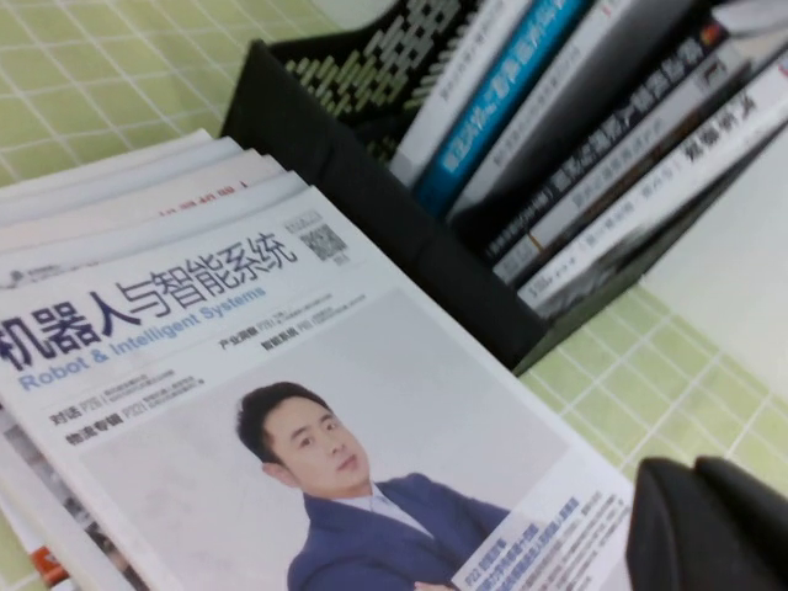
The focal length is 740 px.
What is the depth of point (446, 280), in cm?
39.6
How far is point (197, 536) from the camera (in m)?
0.28
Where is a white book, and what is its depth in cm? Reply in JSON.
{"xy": [490, 30], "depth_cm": 38.2}
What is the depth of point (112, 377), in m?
0.32
